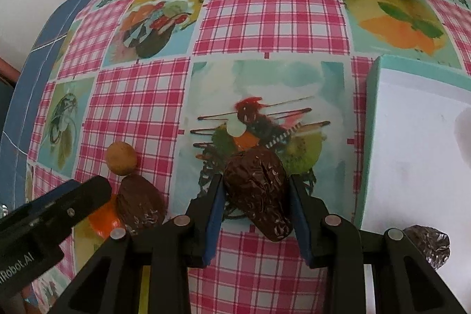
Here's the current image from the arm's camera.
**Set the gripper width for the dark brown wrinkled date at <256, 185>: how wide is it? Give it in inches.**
1.2in.

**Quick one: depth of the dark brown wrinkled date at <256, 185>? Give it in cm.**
10.3cm.

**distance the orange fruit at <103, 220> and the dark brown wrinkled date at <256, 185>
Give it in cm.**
11.3cm.

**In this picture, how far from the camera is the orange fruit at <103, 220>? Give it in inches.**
4.4in.

